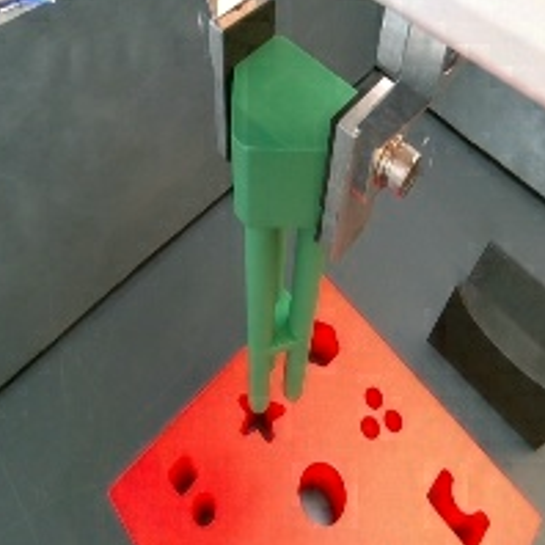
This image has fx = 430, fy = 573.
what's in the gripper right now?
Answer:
a green pronged plastic piece
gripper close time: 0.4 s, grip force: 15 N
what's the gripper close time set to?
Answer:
The gripper close time is set to 0.4 s.
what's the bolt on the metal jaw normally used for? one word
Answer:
fastening
Which one is less deep in the scene, the red block seen at (x=372, y=505) or pixel (x=516, y=119)?
Answer:
red block seen at (x=372, y=505)
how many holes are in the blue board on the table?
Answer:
the board with holes is red/orange, not blue
Estimate the distance between the camera and pixel (x=39, y=56). (Unit: mm) Number only.
Answer:
384
